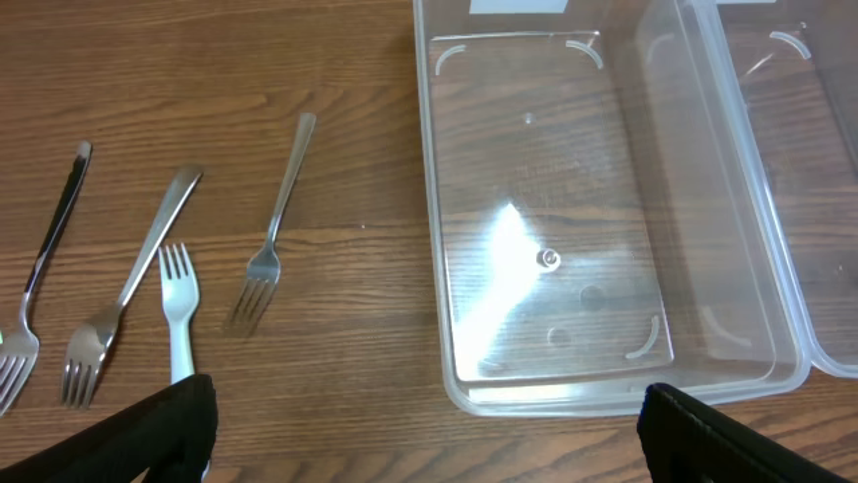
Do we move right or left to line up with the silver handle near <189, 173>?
left

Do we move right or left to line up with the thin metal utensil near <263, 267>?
left

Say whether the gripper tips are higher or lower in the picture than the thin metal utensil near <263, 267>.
lower

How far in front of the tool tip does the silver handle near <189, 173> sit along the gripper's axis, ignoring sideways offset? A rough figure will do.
around 10 inches

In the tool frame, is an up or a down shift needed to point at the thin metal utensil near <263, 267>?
down

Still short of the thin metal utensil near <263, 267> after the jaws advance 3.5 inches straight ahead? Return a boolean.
true

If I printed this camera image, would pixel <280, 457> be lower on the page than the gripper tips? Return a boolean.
true

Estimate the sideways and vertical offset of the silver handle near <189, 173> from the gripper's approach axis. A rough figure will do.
left: 7 inches, down: 1 inch

